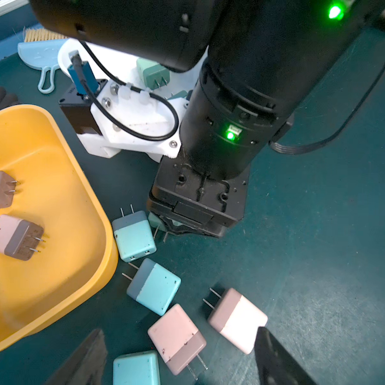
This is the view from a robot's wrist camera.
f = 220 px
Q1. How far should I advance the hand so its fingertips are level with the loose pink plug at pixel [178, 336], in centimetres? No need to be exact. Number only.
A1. 7

